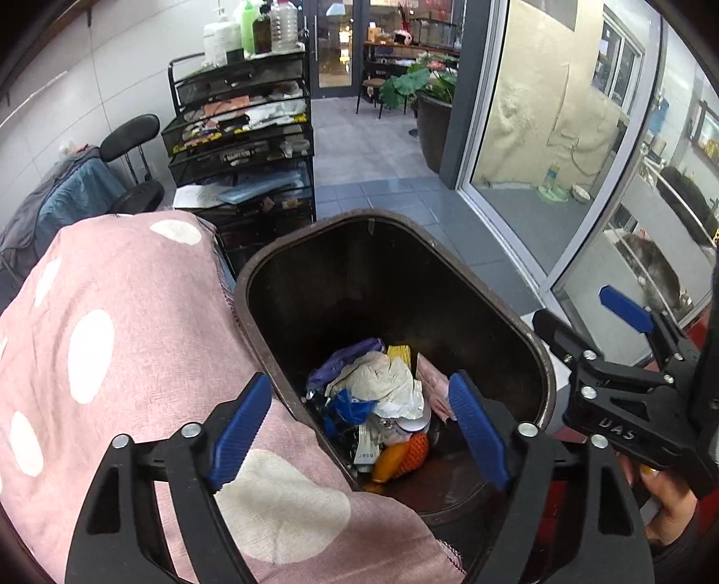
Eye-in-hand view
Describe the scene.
A dark bin with a small heap of mixed trash stands in a tiled room, beside something draped in a pink cloth with pale spots. Behind it are a black tiered rack holding bottles and papers, a black chair and a large potted plant. Black gripper parts with blue pads reach in from the edges, and a glass door stands to the right.

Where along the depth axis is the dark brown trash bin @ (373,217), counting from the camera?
314 millimetres

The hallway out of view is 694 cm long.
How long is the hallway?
The hallway is 694 cm long, according to the note given.

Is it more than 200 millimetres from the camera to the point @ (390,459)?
yes

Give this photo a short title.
Gripper over a partly filled bin

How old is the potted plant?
I can't tell the plant's age from a photo.

